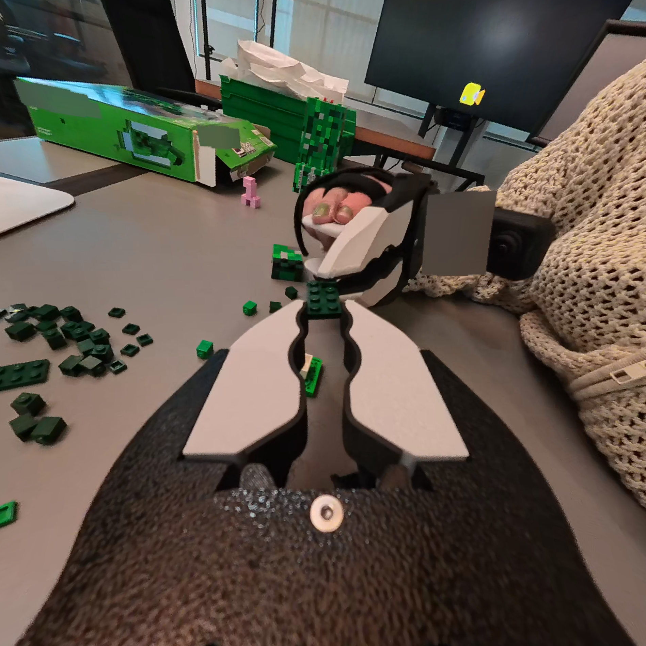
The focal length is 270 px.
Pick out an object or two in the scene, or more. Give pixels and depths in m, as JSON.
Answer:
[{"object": "knitted cream sleeve", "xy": [581, 243], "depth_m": 0.219}, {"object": "dark monitor", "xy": [492, 55], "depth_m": 2.140}, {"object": "tall green pixel-patterned tower", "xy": [320, 137], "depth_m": 0.473}, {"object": "green bin", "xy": [262, 112], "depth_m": 0.639}, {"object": "dark green studded plate", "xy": [324, 301], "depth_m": 0.137}, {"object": "grey table", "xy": [173, 243], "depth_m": 0.305}]

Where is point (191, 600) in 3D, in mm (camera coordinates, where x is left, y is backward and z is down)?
(19, -40, 40)

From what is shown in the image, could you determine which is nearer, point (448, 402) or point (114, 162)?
point (448, 402)

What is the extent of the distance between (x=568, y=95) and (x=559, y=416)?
46.41 inches

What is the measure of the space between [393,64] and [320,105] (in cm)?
258.6

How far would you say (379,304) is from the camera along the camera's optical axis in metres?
0.202

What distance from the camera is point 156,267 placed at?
26.6 centimetres

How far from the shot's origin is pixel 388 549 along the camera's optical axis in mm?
45

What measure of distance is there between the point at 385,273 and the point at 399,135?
0.968 metres

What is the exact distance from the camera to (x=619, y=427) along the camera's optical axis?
0.586ft

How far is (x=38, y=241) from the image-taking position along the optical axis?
0.840 feet

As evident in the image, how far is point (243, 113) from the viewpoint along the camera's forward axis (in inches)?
25.90

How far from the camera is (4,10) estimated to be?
2159 mm

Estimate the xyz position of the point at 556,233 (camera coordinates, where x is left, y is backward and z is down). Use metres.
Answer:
(-0.232, -0.272, -0.090)

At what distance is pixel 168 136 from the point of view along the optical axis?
0.406 metres

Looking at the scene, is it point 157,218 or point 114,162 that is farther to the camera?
point 114,162

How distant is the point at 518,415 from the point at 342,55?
4500 millimetres
